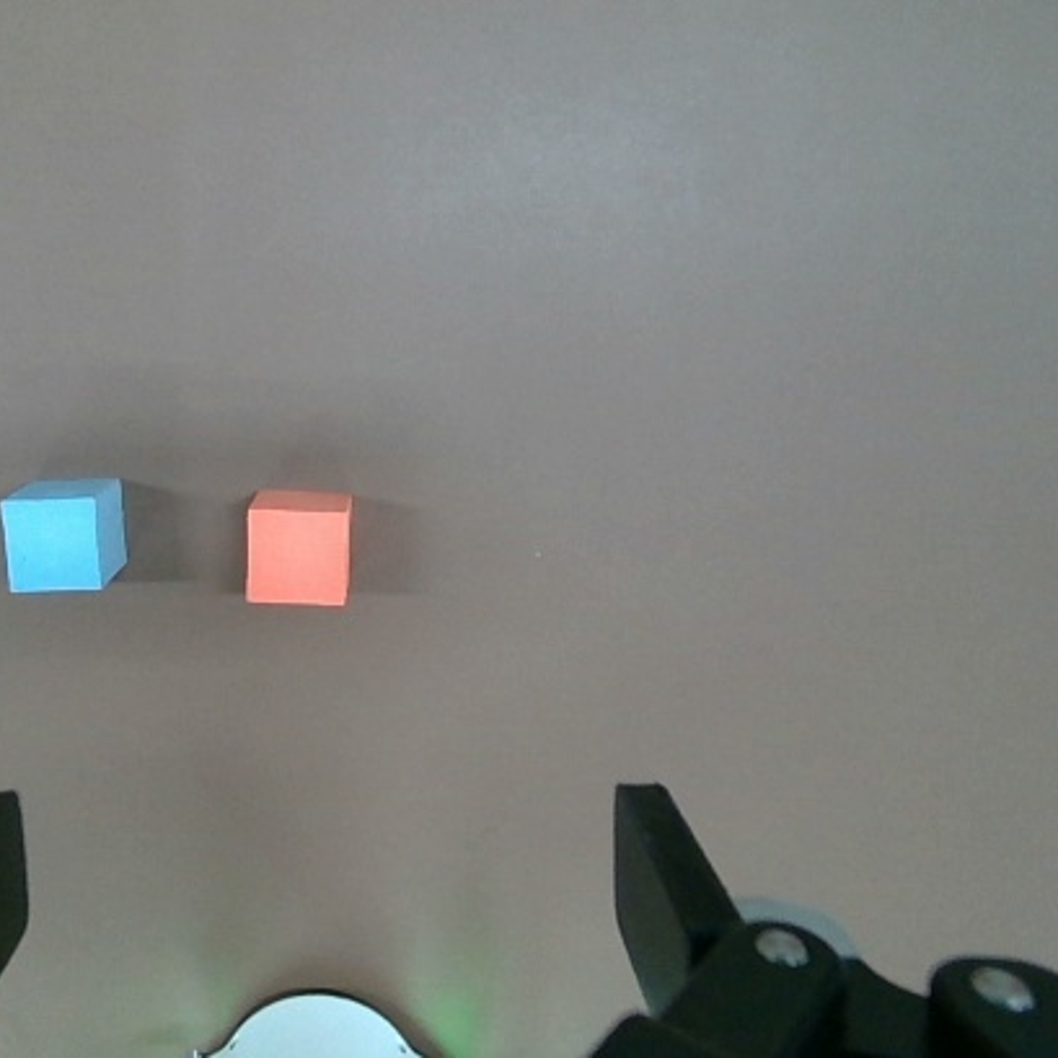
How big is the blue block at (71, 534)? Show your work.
Physical size ~ 7.1 cm
Edges: (5, 539), (121, 531)
Apparent size = sqrt((121 - 5)**2 + (539 - 531)**2) = 116 px
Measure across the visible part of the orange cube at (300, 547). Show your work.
Physical size ~ 6.1 cm
Edges: (250, 545), (349, 549)
Apparent size = sqrt((349 - 250)**2 + (549 - 545)**2) = 99 px
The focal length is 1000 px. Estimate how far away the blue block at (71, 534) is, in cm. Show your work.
Distance = focal length * physical size / apparent size = 1000 * 7.1 / 116 = 61.2 cm
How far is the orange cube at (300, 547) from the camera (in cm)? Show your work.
Distance = focal length * physical size / apparent size = 1000 * 6.1 / 99 = 61.6 cm
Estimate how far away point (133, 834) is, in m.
0.716
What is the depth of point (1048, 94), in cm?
62.7
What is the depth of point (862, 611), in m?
0.684
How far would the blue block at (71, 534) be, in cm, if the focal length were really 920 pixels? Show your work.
Distance = focal length * physical size / apparent size = 920 * 7.1 / 116 = 56.3 cm
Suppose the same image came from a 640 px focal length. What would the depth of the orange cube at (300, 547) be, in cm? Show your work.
Distance = focal length * physical size / apparent size = 640 * 6.1 / 99 = 39.4 cm
